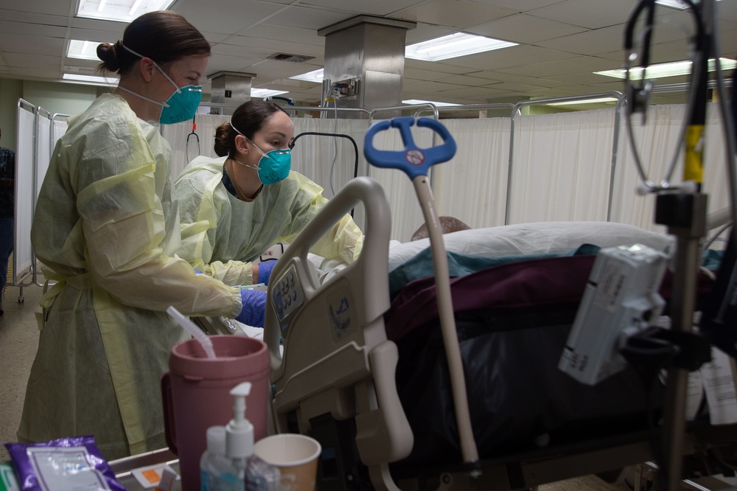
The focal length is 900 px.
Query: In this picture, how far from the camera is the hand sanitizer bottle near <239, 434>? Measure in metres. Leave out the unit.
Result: 1.023
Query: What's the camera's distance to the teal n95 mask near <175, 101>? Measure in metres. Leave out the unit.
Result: 2.017
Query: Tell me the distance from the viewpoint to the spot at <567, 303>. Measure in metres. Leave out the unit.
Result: 1.288
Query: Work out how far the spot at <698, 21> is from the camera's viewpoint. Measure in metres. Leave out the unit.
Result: 1.068
